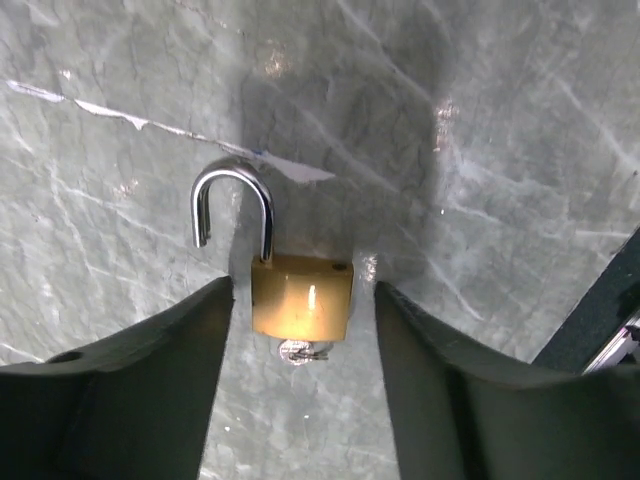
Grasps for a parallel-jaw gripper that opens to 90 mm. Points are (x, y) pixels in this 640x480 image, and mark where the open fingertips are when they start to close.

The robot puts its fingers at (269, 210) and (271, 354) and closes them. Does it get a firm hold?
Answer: Yes

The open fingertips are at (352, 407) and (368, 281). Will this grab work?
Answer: No

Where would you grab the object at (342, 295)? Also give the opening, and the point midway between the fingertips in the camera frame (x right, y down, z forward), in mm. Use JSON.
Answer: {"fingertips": [[226, 280], [380, 293]], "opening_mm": 59, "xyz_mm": [-6, 17, 150]}

